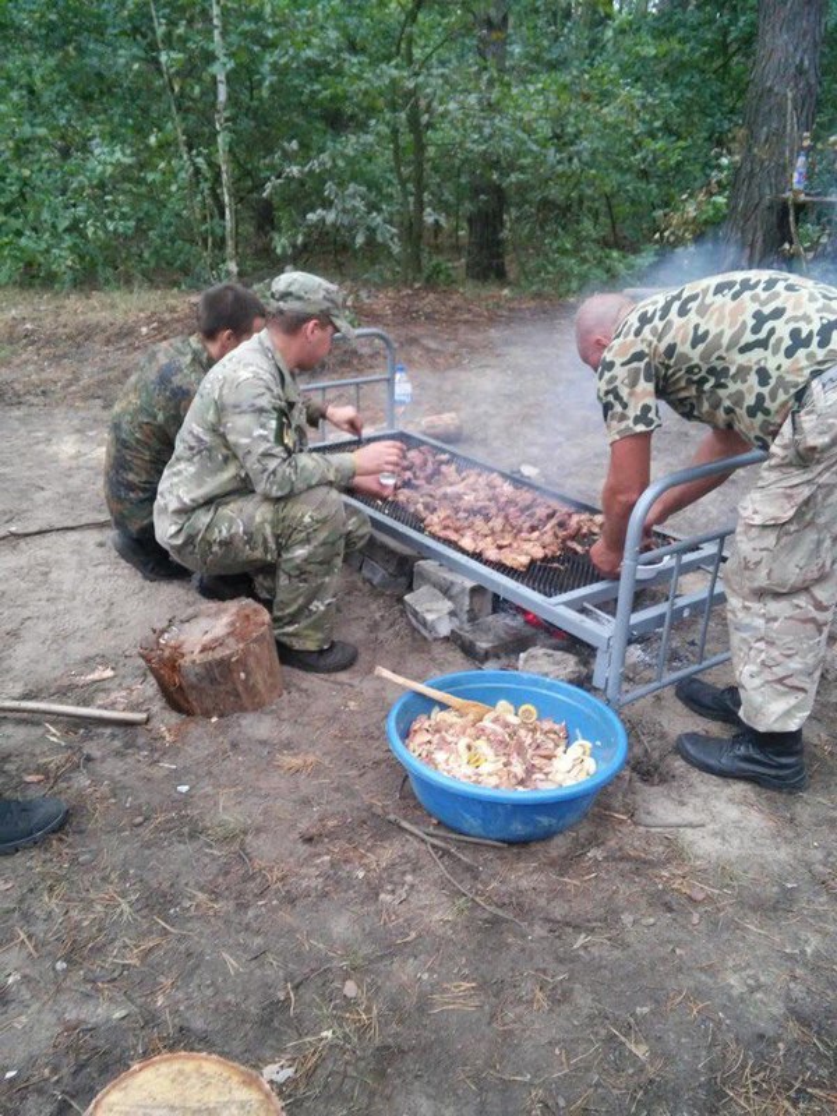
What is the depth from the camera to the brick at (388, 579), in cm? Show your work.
Edge pixels: (359, 573), (411, 581)
Real size across the line of sight ≈ 28.2 cm
Size in the image = √((411 − 359)² + (581 − 573)²) = 53 px
Focal length ≈ 840 px
Depth = focal length × real size ÷ size in the image = 840 × 28.2 ÷ 53 = 446.9 cm
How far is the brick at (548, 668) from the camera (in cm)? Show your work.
Edge pixels: (519, 656), (588, 672)
Real size across the line of sight ≈ 30.4 cm
Size in the image = √((588 − 519)² + (672 − 656)²) = 71 px
Depth = focal length × real size ÷ size in the image = 840 × 30.4 ÷ 71 = 359.7 cm
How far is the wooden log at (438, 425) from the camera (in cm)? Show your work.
Edge pixels: (418, 427), (462, 427)
Real size across the line of sight ≈ 34.4 cm
Size in the image = 462 − 418 = 44 px
Depth = focal length × real size ÷ size in the image = 840 × 34.4 ÷ 44 = 656.7 cm
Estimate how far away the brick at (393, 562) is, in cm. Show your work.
Edge pixels: (362, 556), (413, 576)
Real size across the line of sight ≈ 29.0 cm
Size in the image = √((413 − 362)² + (576 − 556)²) = 55 px
Depth = focal length × real size ÷ size in the image = 840 × 29.0 ÷ 55 = 442.9 cm
